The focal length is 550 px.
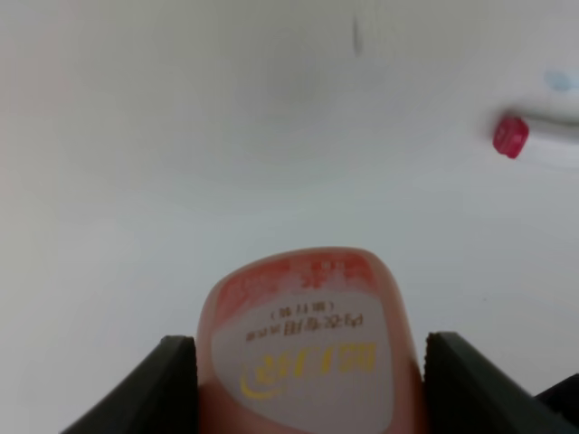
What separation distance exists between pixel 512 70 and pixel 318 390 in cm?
13.0

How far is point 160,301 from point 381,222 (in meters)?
0.098

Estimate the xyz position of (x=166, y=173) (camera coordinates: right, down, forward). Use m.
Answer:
(-0.045, -0.017, 0.195)

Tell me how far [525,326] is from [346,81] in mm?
150

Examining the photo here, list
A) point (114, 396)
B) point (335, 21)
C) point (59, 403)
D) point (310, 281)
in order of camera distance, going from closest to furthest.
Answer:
point (114, 396) < point (310, 281) < point (335, 21) < point (59, 403)

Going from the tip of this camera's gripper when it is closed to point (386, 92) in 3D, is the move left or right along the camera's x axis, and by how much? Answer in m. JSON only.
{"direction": "right", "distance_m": 0.027}

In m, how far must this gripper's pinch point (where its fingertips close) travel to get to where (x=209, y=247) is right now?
0.101

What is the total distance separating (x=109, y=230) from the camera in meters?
0.209

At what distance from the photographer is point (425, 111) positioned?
0.186 metres

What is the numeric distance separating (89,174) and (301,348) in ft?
0.402

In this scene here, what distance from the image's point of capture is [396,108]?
18.5 centimetres

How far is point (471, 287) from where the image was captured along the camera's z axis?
236mm

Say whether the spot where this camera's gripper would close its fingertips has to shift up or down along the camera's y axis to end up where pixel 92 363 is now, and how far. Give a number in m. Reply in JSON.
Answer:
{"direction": "down", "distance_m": 0.036}

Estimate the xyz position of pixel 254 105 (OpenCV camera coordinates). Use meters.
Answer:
(-0.013, -0.038, 0.181)

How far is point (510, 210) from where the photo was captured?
0.213 m

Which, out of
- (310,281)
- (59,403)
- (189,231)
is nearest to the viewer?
(310,281)

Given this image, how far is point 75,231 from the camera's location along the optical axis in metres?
0.209

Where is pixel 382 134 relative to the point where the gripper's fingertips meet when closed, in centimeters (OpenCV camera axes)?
(2.7, -6.0, 6.6)

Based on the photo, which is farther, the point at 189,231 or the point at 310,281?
the point at 189,231

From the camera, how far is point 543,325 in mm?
254

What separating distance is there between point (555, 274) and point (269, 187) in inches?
5.08

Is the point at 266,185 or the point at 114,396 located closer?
the point at 114,396

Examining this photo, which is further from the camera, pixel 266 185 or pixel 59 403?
pixel 59 403

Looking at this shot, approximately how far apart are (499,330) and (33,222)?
20.3 centimetres

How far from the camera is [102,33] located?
0.165 meters

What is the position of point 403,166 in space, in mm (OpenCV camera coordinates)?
(39, -19, 198)

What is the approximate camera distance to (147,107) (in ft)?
0.590
